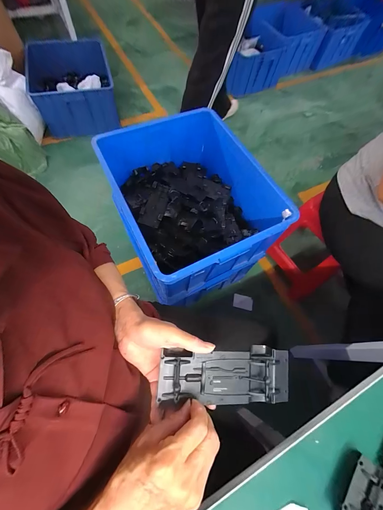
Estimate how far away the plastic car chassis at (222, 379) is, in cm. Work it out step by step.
Opposite edges: (158, 379), (288, 374)
Real size ≈ 18.4 cm
Size in the image = sqrt((288 - 158)^2 + (379 - 374)^2) = 130 px
Focal length ≈ 220 px
Depth = focal length * real size / size in the image = 220 * 18.4 / 130 = 31.1 cm
